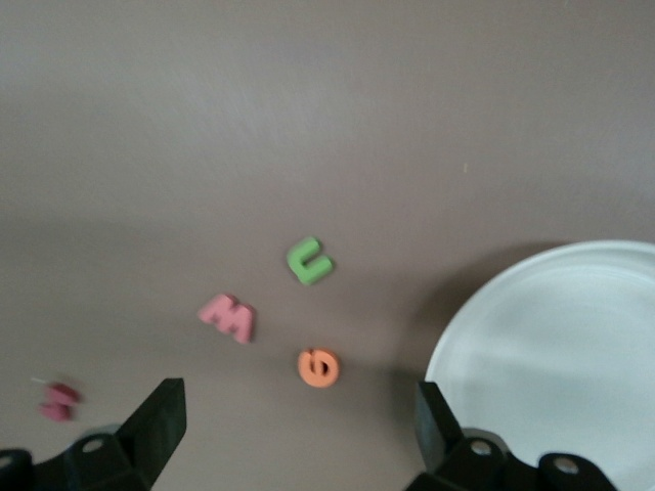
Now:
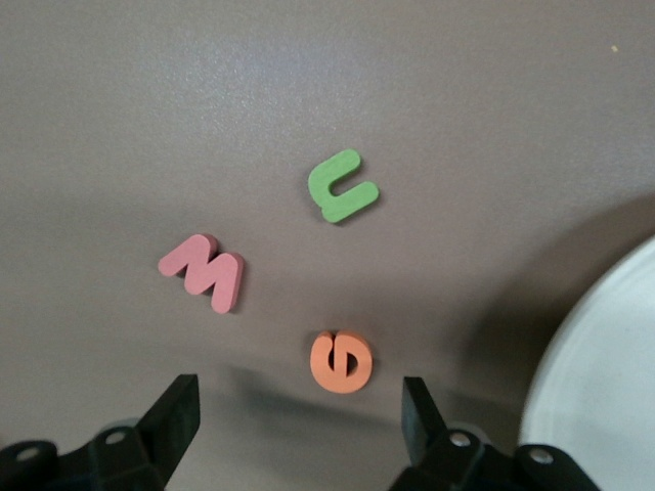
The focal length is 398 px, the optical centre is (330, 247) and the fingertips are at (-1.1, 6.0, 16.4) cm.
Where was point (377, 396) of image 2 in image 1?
[343, 387]
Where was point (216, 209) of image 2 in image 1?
[232, 277]
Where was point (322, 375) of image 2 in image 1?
[307, 376]
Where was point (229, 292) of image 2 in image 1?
[245, 329]
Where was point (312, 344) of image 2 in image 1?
[299, 357]
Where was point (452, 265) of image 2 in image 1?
[382, 304]
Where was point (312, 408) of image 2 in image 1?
[302, 399]
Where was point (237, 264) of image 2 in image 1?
[249, 311]
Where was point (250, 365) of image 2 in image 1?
[261, 374]
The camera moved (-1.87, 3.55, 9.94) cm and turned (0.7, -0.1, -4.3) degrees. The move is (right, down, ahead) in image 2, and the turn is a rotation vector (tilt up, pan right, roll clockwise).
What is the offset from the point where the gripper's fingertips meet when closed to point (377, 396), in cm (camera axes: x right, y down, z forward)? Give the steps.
Same point in image 1: (343, 387)
Lens distortion: small
Without the rotation = (343, 387) rotated by (-0.7, 0.1, 4.3) degrees = (333, 393)
Shift in x = 333 − 377 = -44 px
Pixels from centre = 333 − 330 = 3 px
Depth = (focal length × move right − pixels from centre × move ahead) ÷ shift = (398 × (-1.87) − 3 × 9.94) ÷ (-44) = (-744.26 − 29.82) ÷ (-44) = -774.08 ÷ (-44) = 17.6 cm
Right of the camera = (x − centre x) × depth ÷ focal length = (377 − 330) × 17.6 ÷ 398 = 2.1 cm
Down from the camera = (y − centre y) × depth ÷ focal length = (396 − 247) × 17.6 ÷ 398 = 6.6 cm
Offset = (right, down, depth) − fingertips = (2.1, 6.6, 17.6) − (-1.1, 6.0, 16.4) = (3.2, 0.6, 1.2) cm
If I closed now, would that point be between the fingertips? maybe
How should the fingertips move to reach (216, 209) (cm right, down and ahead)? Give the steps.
Same point in image 1: (232, 277)
Lens distortion: small
Without the rotation = (232, 277) rotated by (-0.7, 0.1, 4.3) degrees = (230, 274)
Shift in y = 274 − 209 = 65 px
Pixels from centre = 274 − 247 = 27 px
Depth = (focal length × move down − pixels from centre × move ahead) ÷ shift = (398 × 3.55 − 27 × 9.94) ÷ 65 = (1412.9 − 268.38) ÷ 65 = 1144.52 ÷ 65 = 17.6 cm
Right of the camera = (x − centre x) × depth ÷ focal length = (216 − 330) × 17.6 ÷ 398 = -5.0 cm
Down from the camera = (y − centre y) × depth ÷ focal length = (209 − 247) × 17.6 ÷ 398 = -1.7 cm
Offset = (right, down, depth) − fingertips = (-5.0, -1.7, 17.6) − (-1.1, 6.0, 16.4) = (-3.9, -7.7, 1.2) cm
If I closed now, would that point be between the fingertips? no
